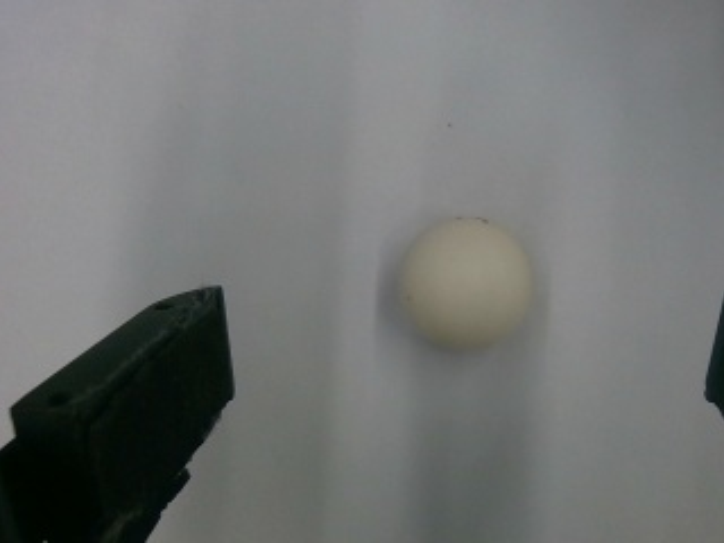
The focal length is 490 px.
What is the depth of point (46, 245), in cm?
18.9
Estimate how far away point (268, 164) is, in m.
0.18
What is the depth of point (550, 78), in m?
0.17
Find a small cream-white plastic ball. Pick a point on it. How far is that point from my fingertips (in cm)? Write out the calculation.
Where the fingertips would meet: at (467, 304), depth ≈ 11.4 cm
Small cream-white plastic ball: at (467, 281), depth ≈ 13.3 cm
Ahead = object depth − fingertip depth = 13.3 − 11.4 = 1.9 cm
Right of the fingertips ≈ 0.2 cm
Down from the fingertips ≈ -0.5 cm
Total distance = √(ahead² + right² + down²) = √(1.9² + 0.2² + (-0.5)²) = 2.0 cm
